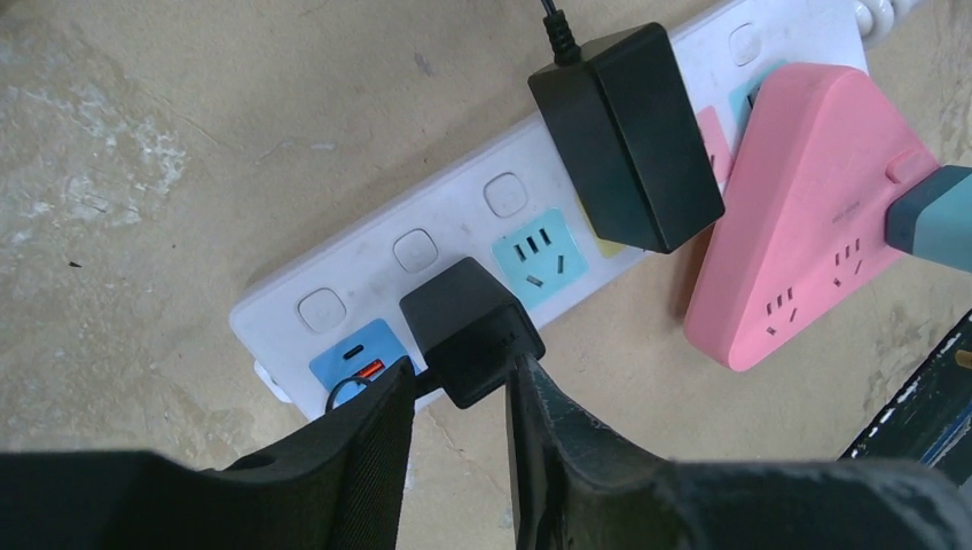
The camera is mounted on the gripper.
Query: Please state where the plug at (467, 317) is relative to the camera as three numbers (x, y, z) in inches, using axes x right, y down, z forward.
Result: -0.3, 0.5, 6.0
